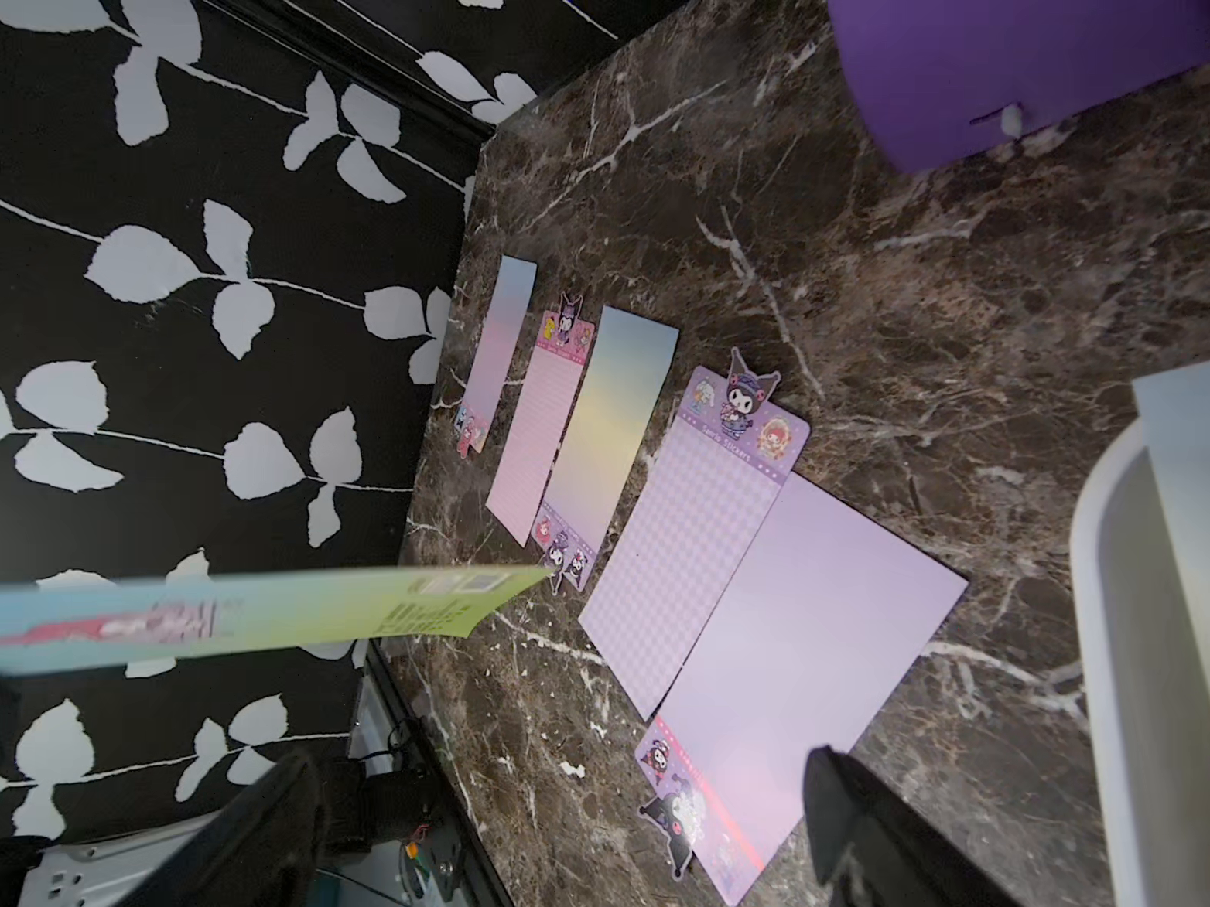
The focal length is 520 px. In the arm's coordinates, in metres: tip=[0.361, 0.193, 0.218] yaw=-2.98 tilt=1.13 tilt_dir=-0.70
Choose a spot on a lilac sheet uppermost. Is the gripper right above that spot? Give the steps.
Lilac sheet uppermost: at (833, 604)
Spot straight below the gripper: (976, 706)
Offset right in the picture ~ -0.051 m
Offset up in the picture ~ 0.040 m
Picture right, in the arm's axes = (cos(yaw), sin(yaw)) = (cos(-2.98), sin(-2.98)) = (-0.987, -0.161)
Picture up, in the arm's axes = (-sin(yaw), cos(yaw)) = (0.161, -0.987)
Move = offset right * picture right + offset up * picture up = -0.051 * (-0.987, -0.161) + 0.040 * (0.161, -0.987) = (0.057, -0.031) m
New position = tip + move = (0.361, 0.193) + (0.057, -0.031) = (0.418, 0.162) m
Length of the move = sqrt(0.057**2 + (-0.031)**2) = 0.065 m
Lined up (within 0.02 m)? 0.065 >= 0.02, so no
